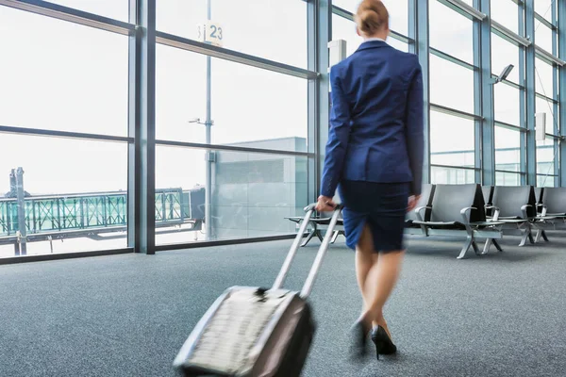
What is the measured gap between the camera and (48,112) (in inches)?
196

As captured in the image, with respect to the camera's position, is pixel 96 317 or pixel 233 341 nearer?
pixel 233 341

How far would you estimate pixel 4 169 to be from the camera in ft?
15.6

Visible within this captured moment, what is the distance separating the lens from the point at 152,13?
217 inches

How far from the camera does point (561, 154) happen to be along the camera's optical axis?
1377 centimetres

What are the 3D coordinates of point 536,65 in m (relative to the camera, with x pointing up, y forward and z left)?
(3.57, 13.20, -7.35)

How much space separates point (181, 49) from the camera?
6.19m

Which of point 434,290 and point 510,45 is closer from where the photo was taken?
point 434,290

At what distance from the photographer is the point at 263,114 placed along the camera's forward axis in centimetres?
724

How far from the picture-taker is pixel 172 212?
20.2 ft

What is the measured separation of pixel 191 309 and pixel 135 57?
12.8 feet

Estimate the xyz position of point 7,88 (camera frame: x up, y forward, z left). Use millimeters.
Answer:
(1056, 4785, 2900)

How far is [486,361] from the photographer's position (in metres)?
1.81

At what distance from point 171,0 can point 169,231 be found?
3.10 m

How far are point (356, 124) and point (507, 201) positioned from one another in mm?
5962

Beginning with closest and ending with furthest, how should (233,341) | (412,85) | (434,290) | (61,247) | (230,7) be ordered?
(233,341)
(412,85)
(434,290)
(61,247)
(230,7)

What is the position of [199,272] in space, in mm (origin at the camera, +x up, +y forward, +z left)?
(-733, 3951, 725)

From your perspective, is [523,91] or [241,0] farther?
[523,91]

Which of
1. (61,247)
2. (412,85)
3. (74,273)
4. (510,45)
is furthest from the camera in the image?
(510,45)

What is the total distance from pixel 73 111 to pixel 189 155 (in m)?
1.57

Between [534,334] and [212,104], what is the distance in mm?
5297

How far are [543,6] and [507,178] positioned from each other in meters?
5.73

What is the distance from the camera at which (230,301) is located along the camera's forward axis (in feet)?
4.16
